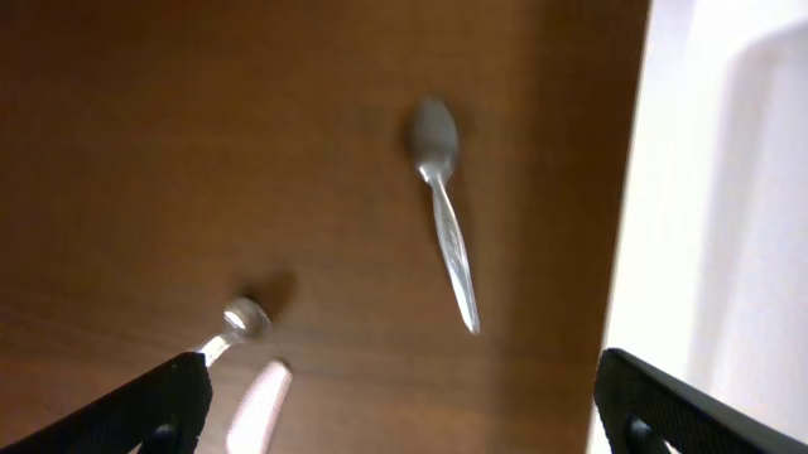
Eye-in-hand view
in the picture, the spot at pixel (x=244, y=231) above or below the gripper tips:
above
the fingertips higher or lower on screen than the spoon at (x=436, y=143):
lower
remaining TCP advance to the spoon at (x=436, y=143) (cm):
15.1
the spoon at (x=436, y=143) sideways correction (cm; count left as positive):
-1.7
